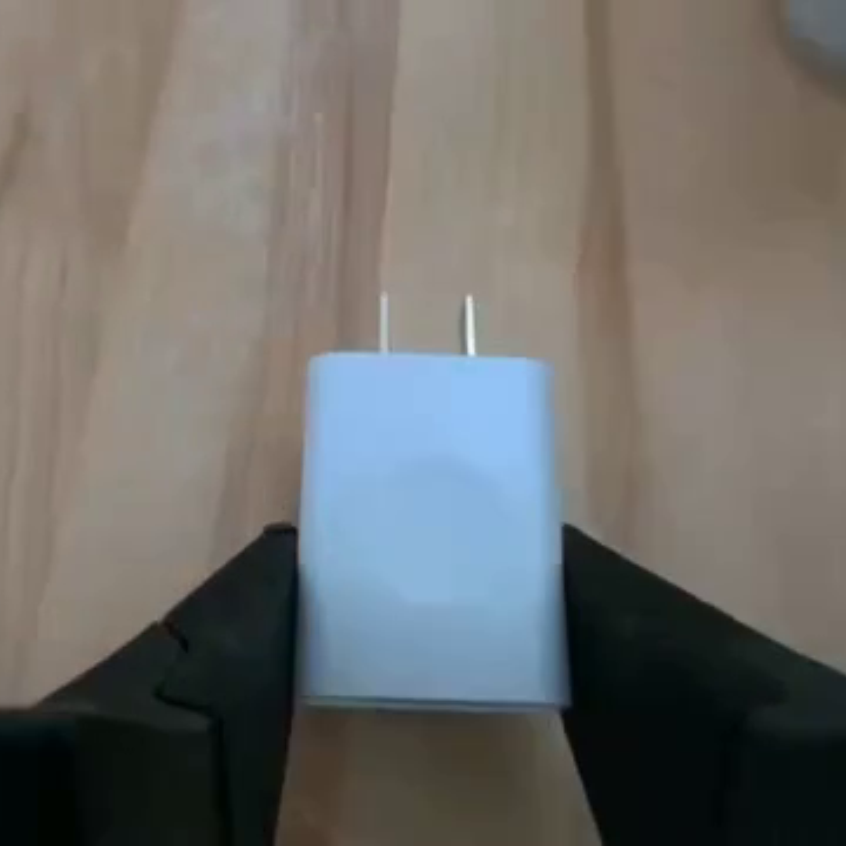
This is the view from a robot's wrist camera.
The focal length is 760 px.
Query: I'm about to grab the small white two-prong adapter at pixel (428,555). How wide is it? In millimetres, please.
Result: 31 millimetres
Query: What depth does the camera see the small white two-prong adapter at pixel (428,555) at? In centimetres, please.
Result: 9.1 centimetres
